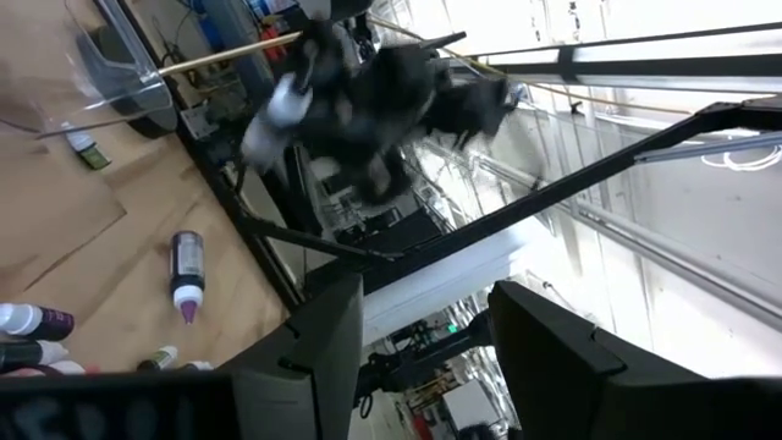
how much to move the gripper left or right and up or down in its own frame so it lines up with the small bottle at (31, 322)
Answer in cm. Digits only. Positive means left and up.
[23, -8]

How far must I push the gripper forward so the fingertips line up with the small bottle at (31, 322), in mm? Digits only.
104

